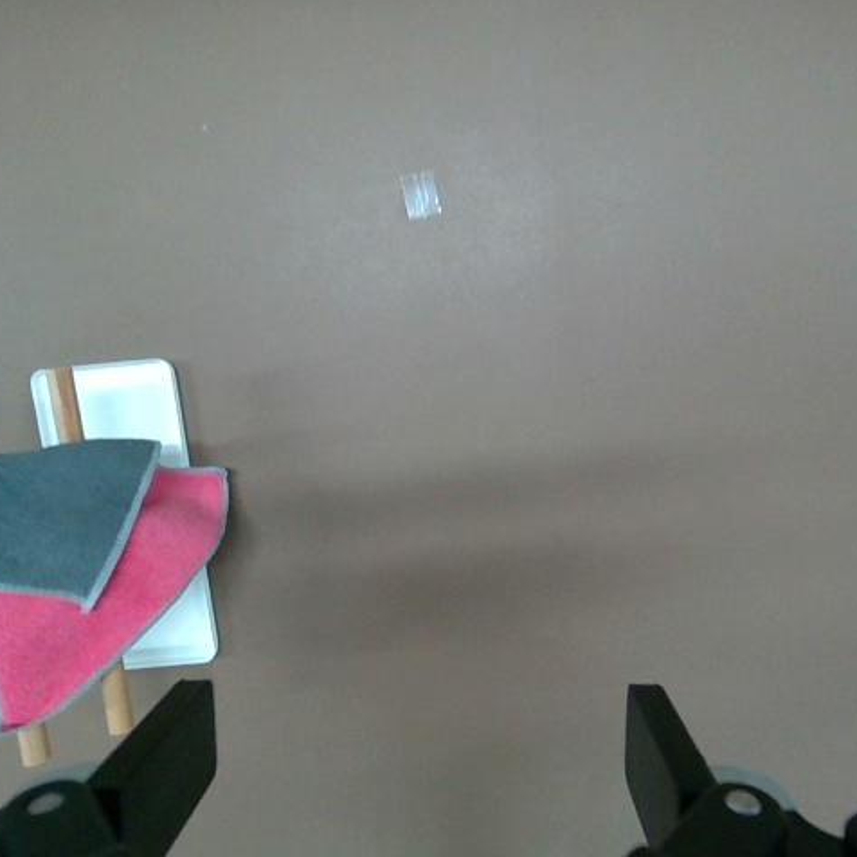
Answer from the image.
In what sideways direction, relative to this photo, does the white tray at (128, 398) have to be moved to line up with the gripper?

Right.

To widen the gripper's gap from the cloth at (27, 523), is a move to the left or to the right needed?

Right.

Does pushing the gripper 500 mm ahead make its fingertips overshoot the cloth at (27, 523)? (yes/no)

Yes.

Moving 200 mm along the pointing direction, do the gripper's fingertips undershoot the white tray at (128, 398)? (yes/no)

Yes.

